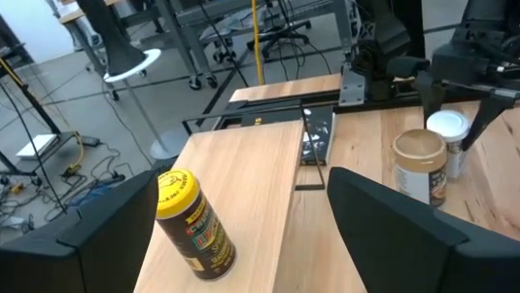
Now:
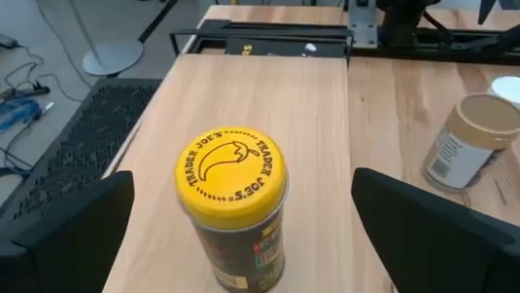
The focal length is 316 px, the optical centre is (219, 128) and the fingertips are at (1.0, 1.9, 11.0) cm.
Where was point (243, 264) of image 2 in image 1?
[189, 247]
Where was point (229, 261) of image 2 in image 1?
[181, 245]
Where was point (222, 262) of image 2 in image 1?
[178, 246]
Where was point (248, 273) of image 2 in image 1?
[197, 255]
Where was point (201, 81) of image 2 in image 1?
[202, 151]
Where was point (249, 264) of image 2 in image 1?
[192, 247]
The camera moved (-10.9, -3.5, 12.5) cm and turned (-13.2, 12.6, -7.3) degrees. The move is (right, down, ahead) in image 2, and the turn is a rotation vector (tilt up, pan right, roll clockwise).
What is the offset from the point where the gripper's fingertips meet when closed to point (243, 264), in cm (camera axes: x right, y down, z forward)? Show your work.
In image 1: (189, 247)
Lens distortion: small
Corrected for the turn = (189, 247) rotated by (13.2, -12.6, 7.3) degrees = (109, 164)
Shift in x = 109 - 243 = -134 px
Pixels from centre = 109 - 219 = -110 px
Depth = (focal length * move right - pixels from centre * move ahead) / shift = (316 * (-10.9) - (-110) * 12.5) / (-134) = (-3444.4 - (-1375)) / (-134) = -2069.4 / (-134) = 15.4 cm
Right of the camera = (x - centre x) * depth / focal length = (243 - 219) * 15.4 / 316 = 1.2 cm
Down from the camera = (y - centre y) * depth / focal length = (264 - 128) * 15.4 / 316 = 6.6 cm
Offset = (right, down, depth) - fingertips = (1.2, 6.6, 15.4) - (1.0, 1.9, 11.0) = (0.2, 4.7, 4.4) cm
If I closed now, would that point be between the fingertips? no
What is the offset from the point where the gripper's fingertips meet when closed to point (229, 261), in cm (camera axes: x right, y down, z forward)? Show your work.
In image 1: (181, 245)
Lens distortion: small
Corrected for the turn = (181, 245) rotated by (13.2, -12.6, 7.3) degrees = (101, 161)
Shift in x = 101 - 229 = -128 px
Pixels from centre = 101 - 219 = -118 px
Depth = (focal length * move right - pixels from centre * move ahead) / shift = (316 * (-10.9) - (-118) * 12.5) / (-128) = (-3444.4 - (-1475)) / (-128) = -1969.4 / (-128) = 15.4 cm
Right of the camera = (x - centre x) * depth / focal length = (229 - 219) * 15.4 / 316 = 0.5 cm
Down from the camera = (y - centre y) * depth / focal length = (261 - 128) * 15.4 / 316 = 6.5 cm
Offset = (right, down, depth) - fingertips = (0.5, 6.5, 15.4) - (1.0, 1.9, 11.0) = (-0.5, 4.6, 4.4) cm
If I closed now, would that point be between the fingertips? no
